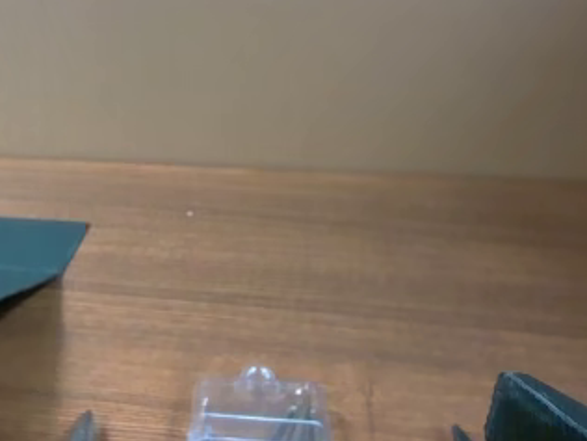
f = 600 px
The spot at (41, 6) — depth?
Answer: Roughly 549 millimeters
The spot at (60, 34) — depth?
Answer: Roughly 564 millimeters
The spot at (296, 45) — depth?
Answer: Roughly 584 millimeters
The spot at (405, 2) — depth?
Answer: Roughly 571 millimeters
